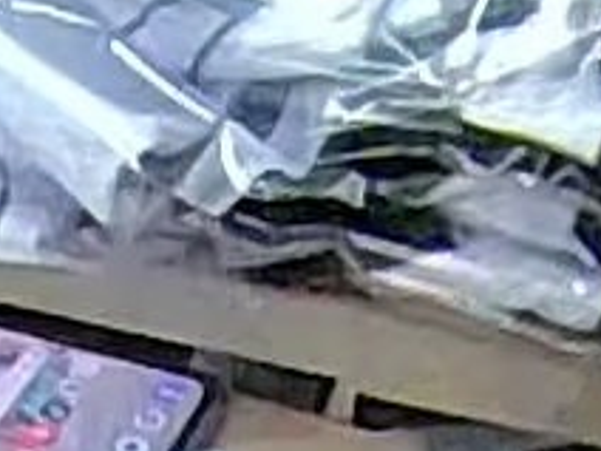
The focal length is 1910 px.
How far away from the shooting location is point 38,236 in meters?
0.61

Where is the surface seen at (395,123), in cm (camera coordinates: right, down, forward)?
(2.8, -3.0, 56.2)

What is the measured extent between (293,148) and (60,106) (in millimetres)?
72

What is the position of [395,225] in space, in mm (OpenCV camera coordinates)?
(29, 0, 574)

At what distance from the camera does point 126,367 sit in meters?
0.64

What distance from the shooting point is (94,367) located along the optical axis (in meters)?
0.64

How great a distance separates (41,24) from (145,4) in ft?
0.12

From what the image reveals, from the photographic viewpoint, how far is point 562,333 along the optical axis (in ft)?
1.87

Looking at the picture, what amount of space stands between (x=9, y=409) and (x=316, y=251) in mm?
117

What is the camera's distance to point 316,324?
2.007 feet

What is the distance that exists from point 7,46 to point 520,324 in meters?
0.18

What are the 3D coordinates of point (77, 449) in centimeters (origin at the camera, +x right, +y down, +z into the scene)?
(-7.0, 7.1, 60.4)

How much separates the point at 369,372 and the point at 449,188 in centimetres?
8.4

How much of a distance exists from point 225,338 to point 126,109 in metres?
0.10

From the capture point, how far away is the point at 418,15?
570 mm

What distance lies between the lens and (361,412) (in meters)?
0.64

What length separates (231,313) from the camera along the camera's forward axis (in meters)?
0.62

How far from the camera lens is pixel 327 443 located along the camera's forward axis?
2.081ft
